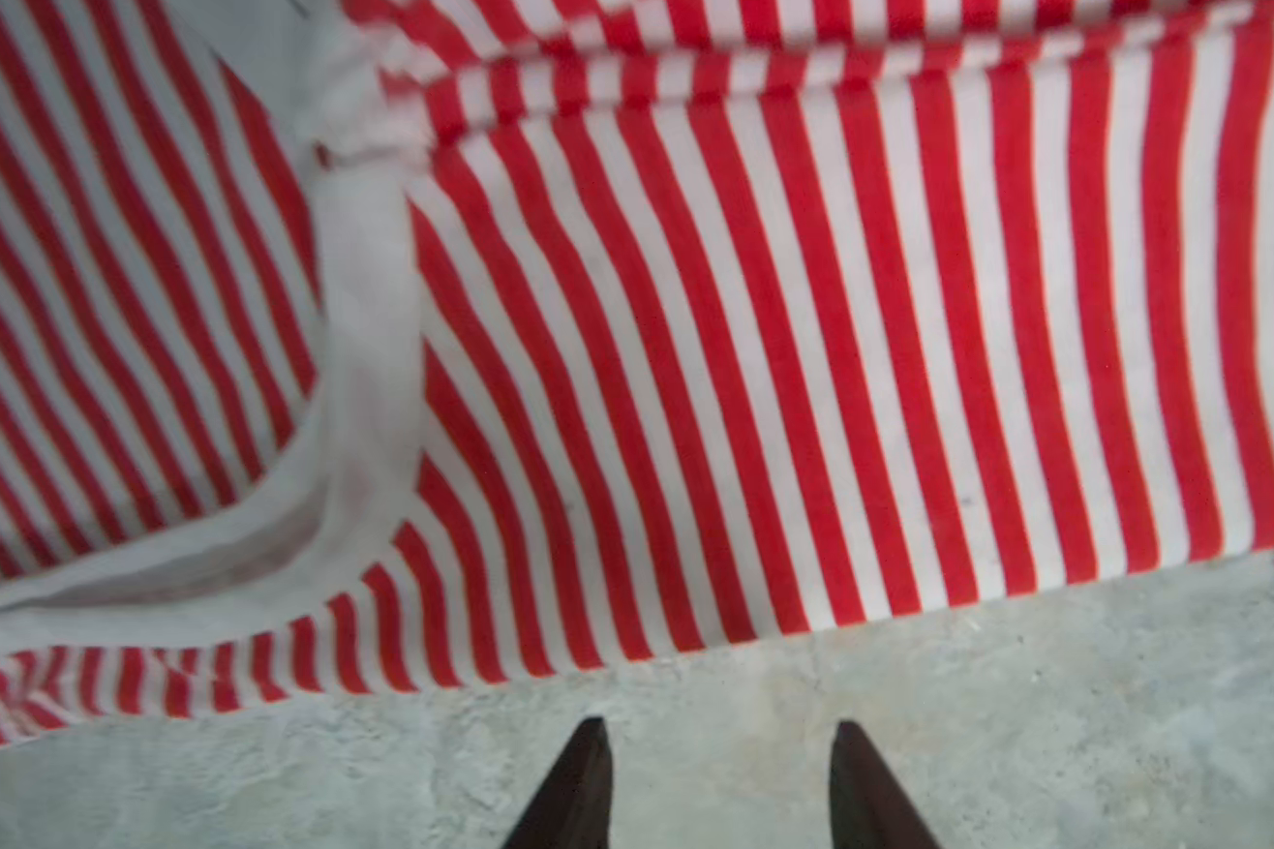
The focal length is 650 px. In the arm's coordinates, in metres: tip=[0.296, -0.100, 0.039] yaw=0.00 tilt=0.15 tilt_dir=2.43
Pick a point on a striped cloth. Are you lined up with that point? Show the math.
Striped cloth: pixel (971, 187)
Where the gripper would land: (728, 604)
Gap right in the image ≈ 0.034 m
Gap up in the image ≈ 0.071 m
Image right, in the arm's axes = (cos(yaw), sin(yaw)) = (cos(0.00), sin(0.00)) = (1.000, 0.000)
Image up, in the arm's axes = (-sin(yaw), cos(yaw)) = (0.000, 1.000)
Move = gap right * image right + gap up * image up = 0.034 * (1.000, 0.000) + 0.071 * (0.000, 1.000) = (0.034, 0.071) m
Target = tip + move = (0.296, -0.100) + (0.034, 0.071) = (0.330, -0.029) m
Distance to move = sqrt(0.034^2 + 0.071^2) = 0.079 m
Lined up (within 0.02 m)? 0.079 >= 0.02, so no
